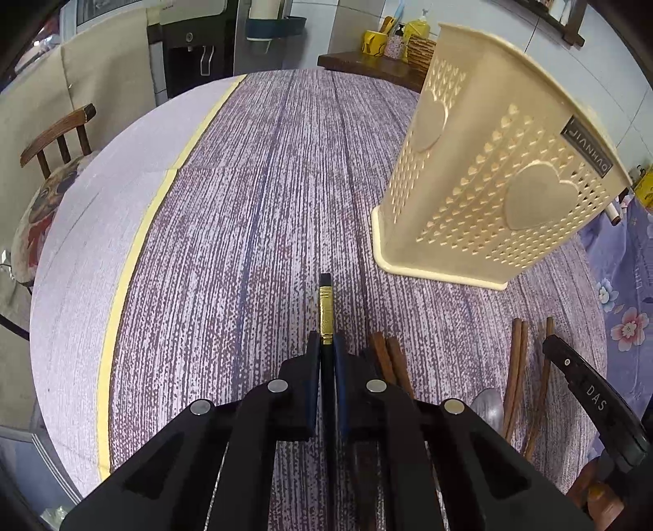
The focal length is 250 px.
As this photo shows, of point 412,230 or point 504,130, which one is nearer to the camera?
point 504,130

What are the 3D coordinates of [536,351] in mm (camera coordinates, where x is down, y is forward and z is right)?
(69, 160, 189)

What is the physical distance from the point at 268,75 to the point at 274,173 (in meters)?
0.31

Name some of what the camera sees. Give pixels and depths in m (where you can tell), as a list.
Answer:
- spoon (488, 404): 0.133 m
- wooden chair (57, 135)
- purple streaked tablecloth (266, 195): 0.188 m
- black chopstick (324, 311)

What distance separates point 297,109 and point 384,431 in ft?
1.12

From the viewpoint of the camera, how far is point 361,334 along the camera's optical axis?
14.7 centimetres

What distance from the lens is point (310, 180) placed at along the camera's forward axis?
20.4cm

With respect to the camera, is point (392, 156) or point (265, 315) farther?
point (392, 156)

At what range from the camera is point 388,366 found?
13.4 centimetres

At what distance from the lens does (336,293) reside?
15.8 cm

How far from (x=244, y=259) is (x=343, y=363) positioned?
10.2cm

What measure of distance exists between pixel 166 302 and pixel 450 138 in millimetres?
177

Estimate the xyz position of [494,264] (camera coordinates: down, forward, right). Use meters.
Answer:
(-0.007, 0.155, 0.124)

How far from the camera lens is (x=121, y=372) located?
0.10 metres

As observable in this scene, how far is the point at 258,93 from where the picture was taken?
287 mm

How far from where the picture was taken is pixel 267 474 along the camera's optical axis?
0.04 meters

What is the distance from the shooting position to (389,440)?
5.2 cm

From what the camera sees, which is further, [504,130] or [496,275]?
[496,275]
